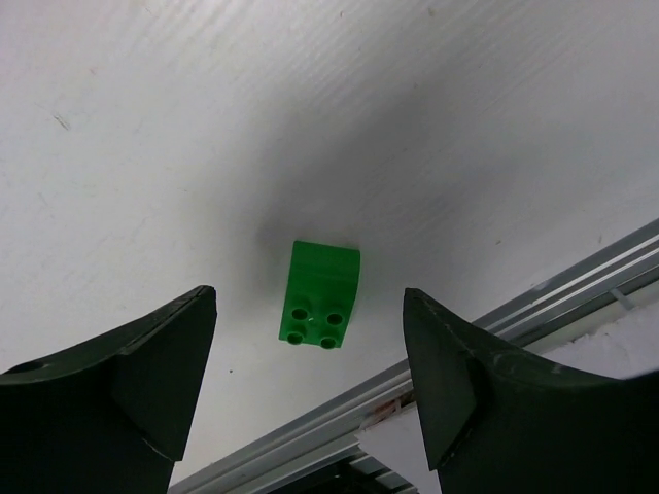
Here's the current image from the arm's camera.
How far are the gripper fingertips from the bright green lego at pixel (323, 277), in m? 0.025 m
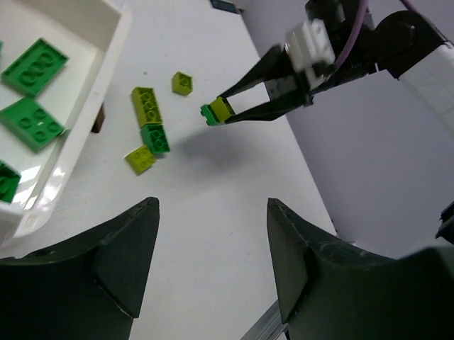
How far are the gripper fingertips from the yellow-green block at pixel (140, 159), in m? 0.290 m
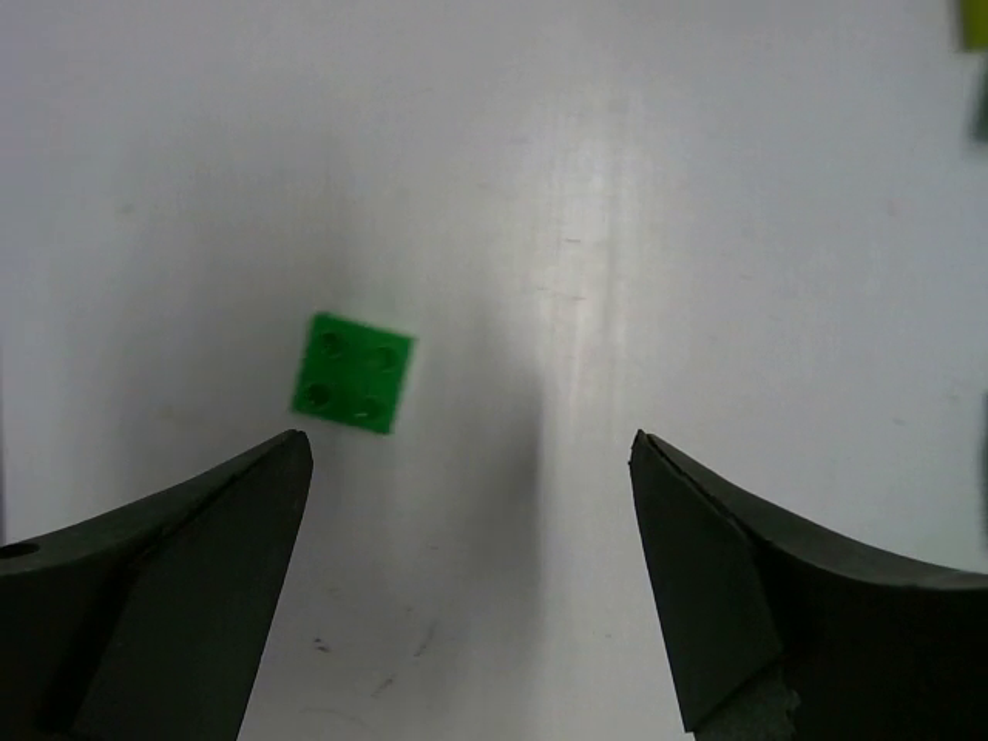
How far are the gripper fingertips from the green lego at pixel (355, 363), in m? 0.053 m
